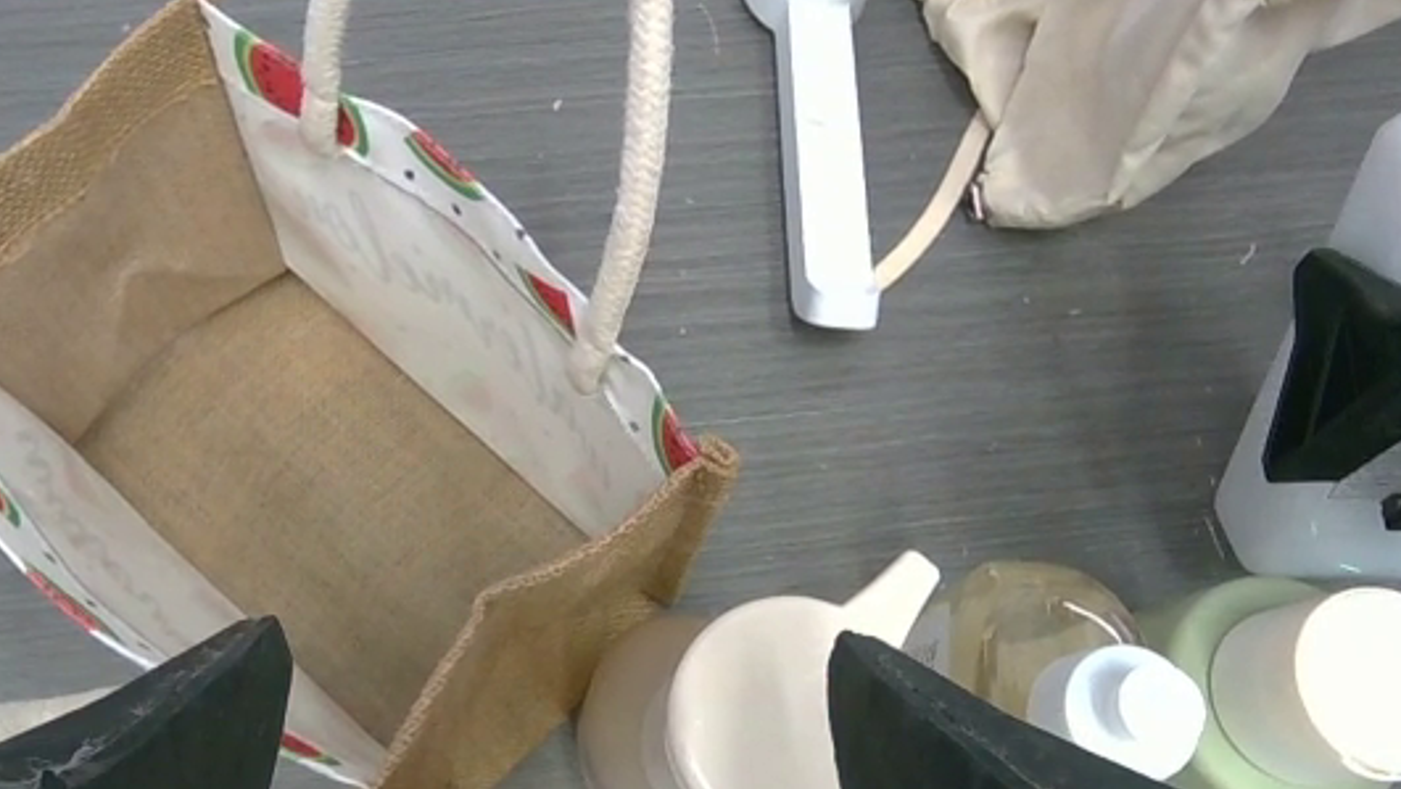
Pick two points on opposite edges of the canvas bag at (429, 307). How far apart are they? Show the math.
Actual size ≈ 21.2 cm
Edges: (81, 90), (726, 492)
Apparent size = √((726 − 81)² + (492 − 90)²) = 760 px
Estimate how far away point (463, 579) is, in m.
0.406
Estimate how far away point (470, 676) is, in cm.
27.3
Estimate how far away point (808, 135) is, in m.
0.438
